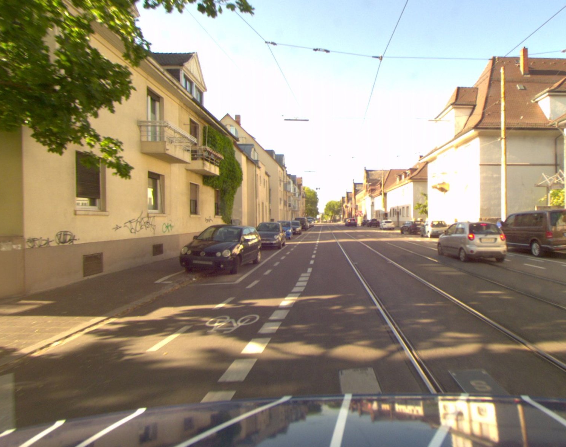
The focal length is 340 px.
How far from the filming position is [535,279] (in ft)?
26.3

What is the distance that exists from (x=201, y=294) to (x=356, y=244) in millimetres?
13292

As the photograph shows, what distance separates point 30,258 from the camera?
857cm

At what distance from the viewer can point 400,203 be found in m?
53.2

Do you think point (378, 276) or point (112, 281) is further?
point (112, 281)

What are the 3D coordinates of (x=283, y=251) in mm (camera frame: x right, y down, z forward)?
(228, 1510, 18928)

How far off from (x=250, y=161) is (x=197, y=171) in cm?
1514

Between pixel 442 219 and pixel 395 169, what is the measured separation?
44.5 meters

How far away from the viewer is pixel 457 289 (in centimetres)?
730

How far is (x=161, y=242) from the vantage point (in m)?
14.4

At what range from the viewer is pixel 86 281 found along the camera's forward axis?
33.7ft

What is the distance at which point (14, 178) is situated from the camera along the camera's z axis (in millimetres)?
8311

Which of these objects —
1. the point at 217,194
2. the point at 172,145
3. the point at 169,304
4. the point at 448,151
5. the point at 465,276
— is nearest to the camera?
the point at 169,304

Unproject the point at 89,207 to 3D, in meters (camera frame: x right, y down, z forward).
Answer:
(-5.89, -0.52, 12.34)

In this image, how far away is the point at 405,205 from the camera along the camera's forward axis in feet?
163

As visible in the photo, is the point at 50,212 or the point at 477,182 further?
the point at 477,182

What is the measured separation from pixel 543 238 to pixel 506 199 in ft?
33.4

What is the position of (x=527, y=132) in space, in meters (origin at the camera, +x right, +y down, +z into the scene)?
(19.25, -7.15, 23.85)

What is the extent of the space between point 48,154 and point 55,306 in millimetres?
3072

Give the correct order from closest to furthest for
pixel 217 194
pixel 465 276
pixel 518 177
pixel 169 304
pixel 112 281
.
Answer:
1. pixel 169 304
2. pixel 465 276
3. pixel 112 281
4. pixel 217 194
5. pixel 518 177

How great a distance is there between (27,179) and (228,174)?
13.1 meters

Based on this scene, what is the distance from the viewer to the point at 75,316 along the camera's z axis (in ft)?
24.1

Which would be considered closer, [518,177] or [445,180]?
[518,177]
